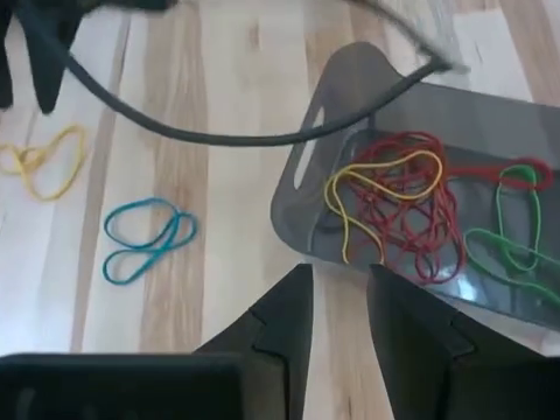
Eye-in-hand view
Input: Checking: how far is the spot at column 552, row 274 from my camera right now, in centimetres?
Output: It's roughly 23.3 cm from the lens.
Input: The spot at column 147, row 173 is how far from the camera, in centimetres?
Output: Roughly 32.5 cm from the viewpoint.
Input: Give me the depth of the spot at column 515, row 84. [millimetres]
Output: The depth is 291 mm.
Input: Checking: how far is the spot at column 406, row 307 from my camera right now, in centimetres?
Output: That's 7.5 cm.
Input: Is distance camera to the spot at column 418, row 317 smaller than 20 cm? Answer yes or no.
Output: Yes
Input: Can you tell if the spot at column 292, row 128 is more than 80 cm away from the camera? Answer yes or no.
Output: No
